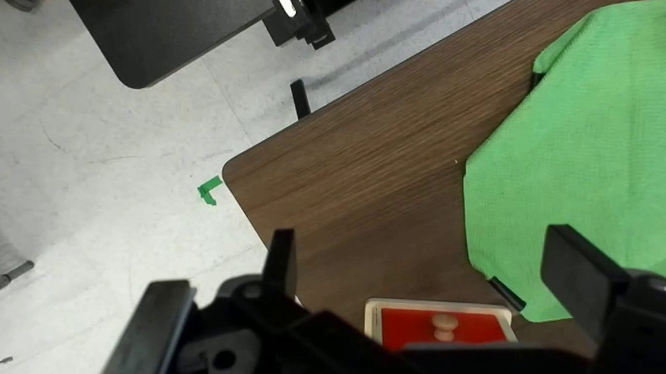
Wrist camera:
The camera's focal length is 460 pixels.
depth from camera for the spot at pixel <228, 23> 14.6 inches
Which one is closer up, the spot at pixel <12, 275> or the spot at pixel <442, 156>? the spot at pixel <442, 156>
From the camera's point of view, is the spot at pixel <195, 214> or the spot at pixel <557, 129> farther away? the spot at pixel <195, 214>
